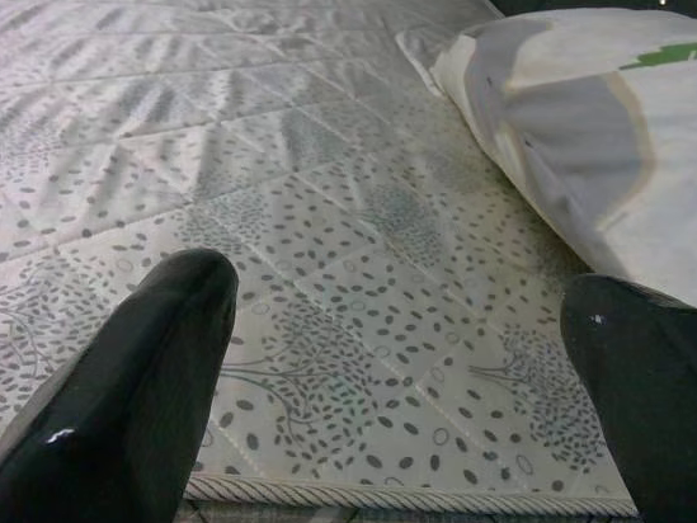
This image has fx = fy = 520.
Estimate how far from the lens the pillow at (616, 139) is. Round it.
About 32 centimetres

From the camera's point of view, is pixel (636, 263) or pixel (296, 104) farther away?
Pixel (296, 104)

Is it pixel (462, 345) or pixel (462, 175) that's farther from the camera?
Pixel (462, 175)

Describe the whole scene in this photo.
The camera looks between two dark, shiny gripper fingers at a pale quilted surface, which looks like a mattress or bed cover, printed with grey trees and leaves. A white pillow-like item with grey, tan and green patterning rests on it at the right. A twisted cord trim runs along the near edge of the quilted surface.

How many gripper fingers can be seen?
Two gripper fingers can be seen.

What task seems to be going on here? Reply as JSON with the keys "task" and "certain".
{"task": "possibly handling or tidying bedding", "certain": false}

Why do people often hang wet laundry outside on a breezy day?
Moving air carries moisture away, so the laundry dries faster.

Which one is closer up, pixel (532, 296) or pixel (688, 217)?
Pixel (688, 217)

